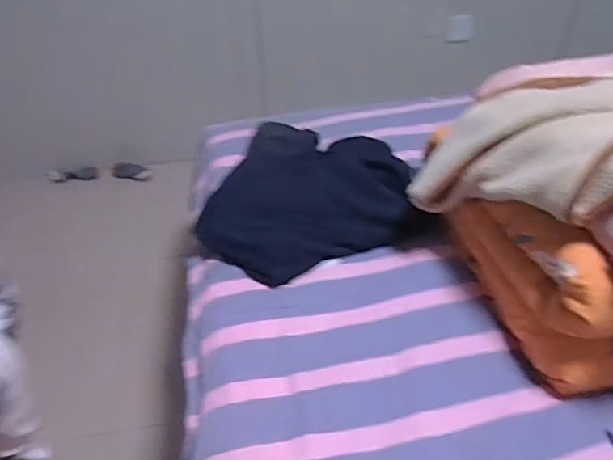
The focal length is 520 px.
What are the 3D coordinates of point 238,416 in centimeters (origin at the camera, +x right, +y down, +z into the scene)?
(-8.8, 24.0, 65.8)

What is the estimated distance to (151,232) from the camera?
1.840 metres

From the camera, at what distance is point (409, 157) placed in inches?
38.99

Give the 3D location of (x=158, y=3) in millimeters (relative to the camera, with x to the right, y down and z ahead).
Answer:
(-464, -707, 1633)

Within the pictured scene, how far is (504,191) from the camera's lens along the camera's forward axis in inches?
27.42

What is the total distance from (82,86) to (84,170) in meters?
0.287

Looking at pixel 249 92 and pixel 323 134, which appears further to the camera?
pixel 249 92

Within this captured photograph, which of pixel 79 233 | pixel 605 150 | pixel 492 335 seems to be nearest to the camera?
pixel 605 150

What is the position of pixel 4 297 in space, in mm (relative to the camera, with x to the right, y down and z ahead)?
(-183, 41, 311)

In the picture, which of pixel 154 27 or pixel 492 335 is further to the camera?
pixel 154 27

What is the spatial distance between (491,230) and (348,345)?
0.269 m

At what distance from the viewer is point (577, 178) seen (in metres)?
0.600

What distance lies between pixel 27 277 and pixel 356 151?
140.2 cm

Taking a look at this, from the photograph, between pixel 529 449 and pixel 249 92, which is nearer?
pixel 529 449

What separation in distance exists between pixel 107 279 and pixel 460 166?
1.434 m

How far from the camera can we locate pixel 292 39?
2024 mm

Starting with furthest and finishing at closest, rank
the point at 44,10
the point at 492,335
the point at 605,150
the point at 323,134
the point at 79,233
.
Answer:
the point at 79,233, the point at 44,10, the point at 323,134, the point at 492,335, the point at 605,150

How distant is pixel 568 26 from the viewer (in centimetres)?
168.4

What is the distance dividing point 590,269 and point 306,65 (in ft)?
5.431

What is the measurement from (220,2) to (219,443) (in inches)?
54.15

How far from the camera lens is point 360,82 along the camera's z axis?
81.01 inches

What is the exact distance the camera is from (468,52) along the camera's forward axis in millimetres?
1832

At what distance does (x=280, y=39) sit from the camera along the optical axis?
2020mm
